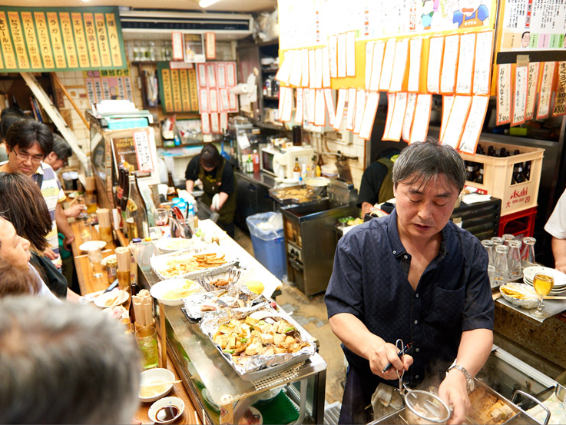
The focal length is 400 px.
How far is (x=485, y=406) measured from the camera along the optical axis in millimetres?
1435

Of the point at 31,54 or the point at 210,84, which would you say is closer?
the point at 31,54

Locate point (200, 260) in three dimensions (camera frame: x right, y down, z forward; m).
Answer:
(-0.50, 0.29, 2.47)

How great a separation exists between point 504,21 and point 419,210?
1652mm

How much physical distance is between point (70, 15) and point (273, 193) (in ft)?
11.7

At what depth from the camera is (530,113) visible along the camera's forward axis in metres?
2.81

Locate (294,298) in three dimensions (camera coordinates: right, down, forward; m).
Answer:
(0.14, 1.05, 4.94)

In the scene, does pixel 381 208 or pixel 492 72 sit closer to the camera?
pixel 492 72

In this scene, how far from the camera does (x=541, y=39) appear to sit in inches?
105

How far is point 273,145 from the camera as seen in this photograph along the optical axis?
20.4 ft

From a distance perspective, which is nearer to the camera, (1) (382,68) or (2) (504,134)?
(1) (382,68)

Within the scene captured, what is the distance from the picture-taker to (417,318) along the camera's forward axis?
175 centimetres

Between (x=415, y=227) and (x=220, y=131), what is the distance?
620cm

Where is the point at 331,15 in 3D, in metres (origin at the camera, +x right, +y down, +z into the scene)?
(0.48, -1.92, 3.94)

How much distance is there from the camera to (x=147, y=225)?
10.5 feet

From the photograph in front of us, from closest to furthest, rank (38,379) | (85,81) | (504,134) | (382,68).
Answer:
(38,379)
(382,68)
(504,134)
(85,81)

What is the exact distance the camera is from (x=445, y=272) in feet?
5.69

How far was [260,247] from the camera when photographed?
17.4 ft

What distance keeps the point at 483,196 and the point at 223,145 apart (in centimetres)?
507

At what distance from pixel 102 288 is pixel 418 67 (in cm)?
287

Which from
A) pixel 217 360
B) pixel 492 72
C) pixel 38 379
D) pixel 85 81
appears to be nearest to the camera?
pixel 38 379

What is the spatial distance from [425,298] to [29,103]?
263 inches

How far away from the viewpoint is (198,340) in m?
1.78
